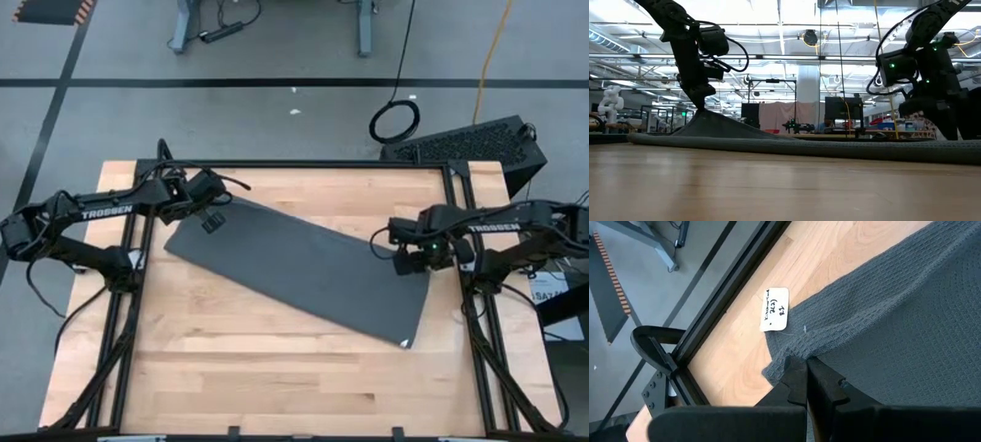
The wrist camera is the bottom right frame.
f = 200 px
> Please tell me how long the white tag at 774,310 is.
About 51 mm.
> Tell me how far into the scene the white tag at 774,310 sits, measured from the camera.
About 225 mm.
